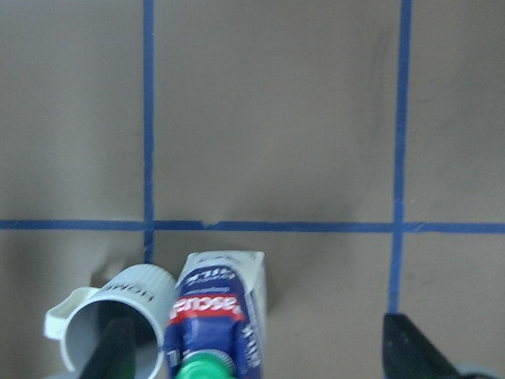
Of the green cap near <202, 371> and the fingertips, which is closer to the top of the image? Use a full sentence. The fingertips are nearer the top of the image than the green cap near <202, 371>.
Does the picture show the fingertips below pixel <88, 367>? No.
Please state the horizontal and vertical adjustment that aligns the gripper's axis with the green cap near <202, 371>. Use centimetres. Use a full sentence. The sideways and vertical offset from the gripper's axis to the green cap near <202, 371> is 2.4 centimetres left and 5.5 centimetres down.
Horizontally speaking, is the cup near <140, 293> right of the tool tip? No.
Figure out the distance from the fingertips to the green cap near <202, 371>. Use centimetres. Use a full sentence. The green cap near <202, 371> lies roughly 8.4 centimetres from the fingertips.
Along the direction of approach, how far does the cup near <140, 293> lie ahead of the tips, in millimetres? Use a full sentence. Moving straight along its axis, the tool tip reaches the level of the cup near <140, 293> after 174 millimetres.
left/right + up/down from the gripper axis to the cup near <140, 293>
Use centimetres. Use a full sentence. The in-plane displacement from the gripper axis to the cup near <140, 293> amounts to 8.3 centimetres left and 5.9 centimetres down.
